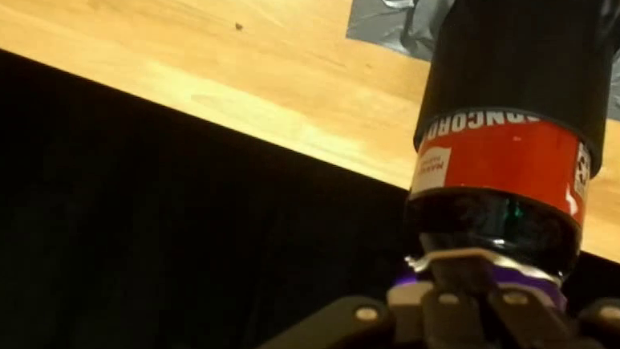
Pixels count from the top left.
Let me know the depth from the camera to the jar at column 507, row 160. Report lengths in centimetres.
22.6 cm.
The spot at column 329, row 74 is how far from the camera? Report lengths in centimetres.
36.4 cm.
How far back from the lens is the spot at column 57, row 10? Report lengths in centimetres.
38.2 cm.
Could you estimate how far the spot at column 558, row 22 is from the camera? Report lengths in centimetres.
24.1 cm.
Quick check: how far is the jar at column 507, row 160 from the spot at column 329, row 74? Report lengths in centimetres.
16.3 cm.
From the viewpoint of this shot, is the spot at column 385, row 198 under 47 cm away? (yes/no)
No.
